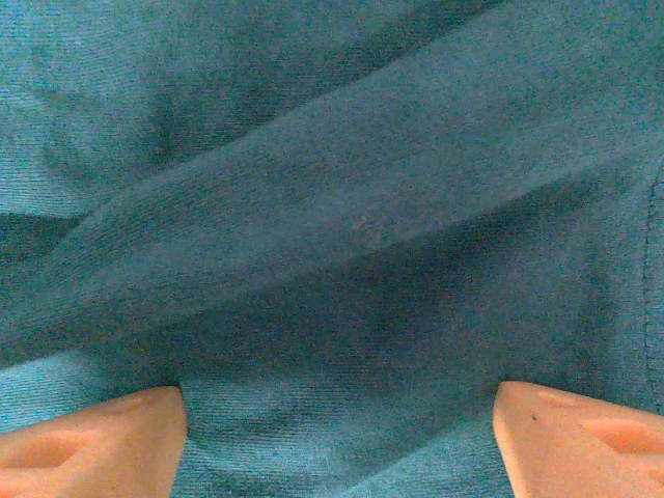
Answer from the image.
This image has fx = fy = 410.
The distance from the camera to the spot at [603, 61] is 8 centimeters.
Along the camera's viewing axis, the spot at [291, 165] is 8 centimeters out.
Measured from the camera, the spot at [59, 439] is 7 centimeters away.
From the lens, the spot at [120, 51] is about 8 centimeters away.
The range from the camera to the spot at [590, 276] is 9 centimeters.
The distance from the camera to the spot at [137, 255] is 8 centimeters.
